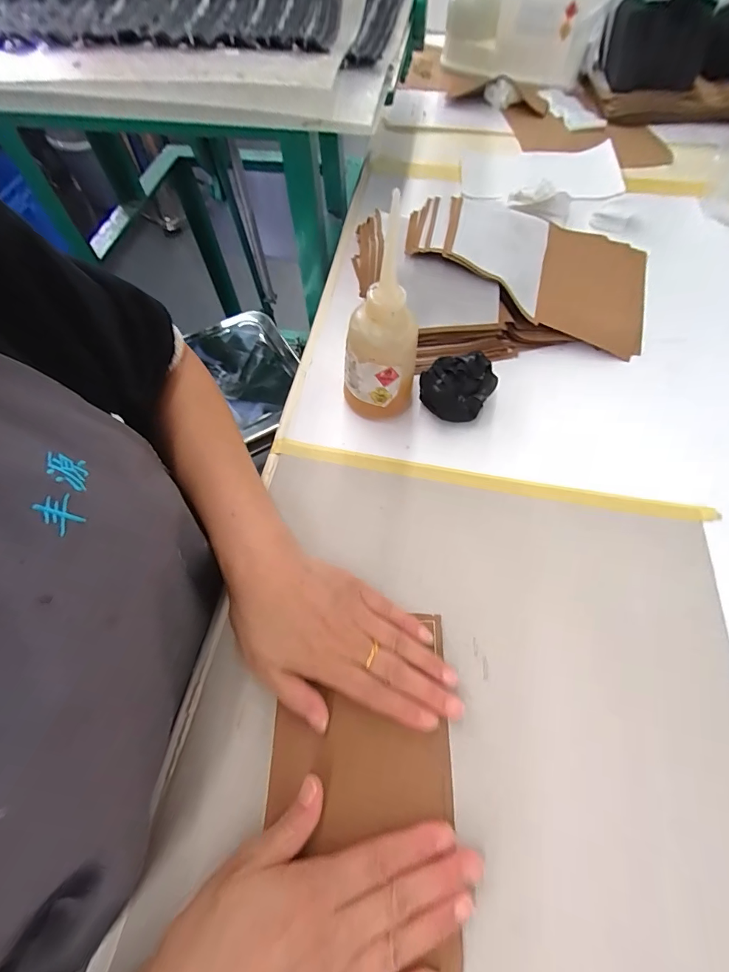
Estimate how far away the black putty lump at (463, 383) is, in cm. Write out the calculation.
Edge pixels: (419, 385), (497, 385)
Actual span ≈ 7.1 cm
Apparent span = 497 - 419 = 78 px
Focal length ≈ 410 px
Depth = focal length × actual span / apparent span = 410 × 7.1 / 78 = 37.3 cm
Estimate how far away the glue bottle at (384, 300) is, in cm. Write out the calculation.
Edge pixels: (395, 190), (383, 420)
Actual span ≈ 18.4 cm
Apparent span = √((395 - 383)² + (420 - 190)²) = 230 px
Depth = focal length × actual span / apparent span = 410 × 18.4 / 230 = 32.8 cm
